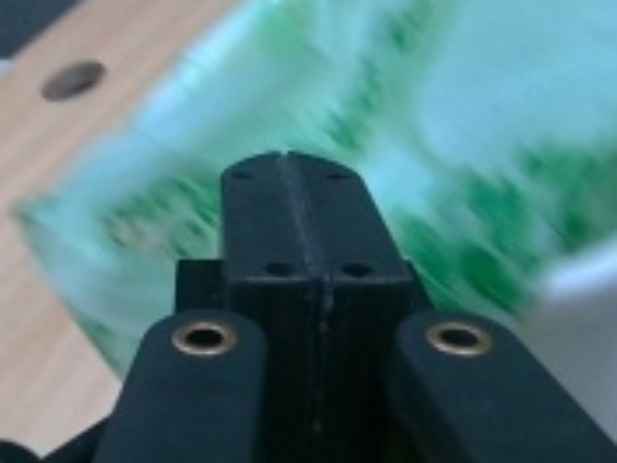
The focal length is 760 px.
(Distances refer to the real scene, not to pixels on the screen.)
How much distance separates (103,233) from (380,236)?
83 millimetres

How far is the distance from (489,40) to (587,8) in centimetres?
2.0

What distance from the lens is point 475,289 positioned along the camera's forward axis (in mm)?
146

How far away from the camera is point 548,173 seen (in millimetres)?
154

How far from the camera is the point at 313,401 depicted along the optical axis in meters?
0.090

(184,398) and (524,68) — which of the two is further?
(524,68)

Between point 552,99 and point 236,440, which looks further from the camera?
point 552,99

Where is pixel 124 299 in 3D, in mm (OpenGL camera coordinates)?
(-40, -15, -161)

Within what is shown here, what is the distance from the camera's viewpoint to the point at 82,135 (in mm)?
481

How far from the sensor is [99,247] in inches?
6.33

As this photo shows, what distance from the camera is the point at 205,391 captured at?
0.068 meters

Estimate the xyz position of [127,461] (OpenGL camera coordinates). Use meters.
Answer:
(-0.014, -0.018, -0.059)

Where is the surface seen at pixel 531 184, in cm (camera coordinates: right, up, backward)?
(4.3, 0.9, -15.4)

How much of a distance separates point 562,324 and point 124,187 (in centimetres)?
9.1

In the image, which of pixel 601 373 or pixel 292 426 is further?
pixel 601 373

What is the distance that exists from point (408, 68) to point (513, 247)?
0.147 feet

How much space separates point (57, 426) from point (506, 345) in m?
0.285

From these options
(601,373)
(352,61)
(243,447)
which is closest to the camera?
(243,447)

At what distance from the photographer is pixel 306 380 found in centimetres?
8.9

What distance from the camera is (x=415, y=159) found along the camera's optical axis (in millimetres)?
159

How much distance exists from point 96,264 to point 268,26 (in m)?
0.069

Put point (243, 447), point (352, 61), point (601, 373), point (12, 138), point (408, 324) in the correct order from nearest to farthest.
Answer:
point (243, 447) < point (408, 324) < point (601, 373) < point (352, 61) < point (12, 138)

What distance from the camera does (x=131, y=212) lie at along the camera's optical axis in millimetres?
162
